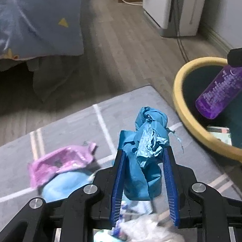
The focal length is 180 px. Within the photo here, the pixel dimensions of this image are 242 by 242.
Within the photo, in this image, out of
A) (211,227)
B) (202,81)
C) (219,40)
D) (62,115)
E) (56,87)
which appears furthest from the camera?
(219,40)

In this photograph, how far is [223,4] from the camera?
703mm

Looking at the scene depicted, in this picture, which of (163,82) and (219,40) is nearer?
(163,82)

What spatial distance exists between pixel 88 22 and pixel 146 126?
116.7 cm

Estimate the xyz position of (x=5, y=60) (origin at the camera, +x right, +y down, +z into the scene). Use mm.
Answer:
(-431, -206, 542)

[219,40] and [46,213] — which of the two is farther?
[219,40]

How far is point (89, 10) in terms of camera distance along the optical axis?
1.207 metres

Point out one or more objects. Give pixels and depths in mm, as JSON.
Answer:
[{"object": "purple bottle", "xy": [226, 91], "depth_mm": 172}, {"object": "yellow-rimmed bin", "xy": [228, 150], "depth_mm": 242}, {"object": "crumpled blue bag", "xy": [145, 144], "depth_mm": 123}, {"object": "grey mat", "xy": [6, 180], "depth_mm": 263}]

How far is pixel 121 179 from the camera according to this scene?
3.91 inches

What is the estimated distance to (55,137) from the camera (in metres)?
0.311

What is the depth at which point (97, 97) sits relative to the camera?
676mm

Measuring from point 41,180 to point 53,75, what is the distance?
518 millimetres

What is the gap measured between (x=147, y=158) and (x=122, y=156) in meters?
0.016

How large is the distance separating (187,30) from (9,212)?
1.109 m

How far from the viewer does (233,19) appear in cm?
68.1

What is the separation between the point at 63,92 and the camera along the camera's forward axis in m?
0.698

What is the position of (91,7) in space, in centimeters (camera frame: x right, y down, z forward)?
(-26.6, -90.3, 125.5)

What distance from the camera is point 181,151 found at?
28.3 centimetres
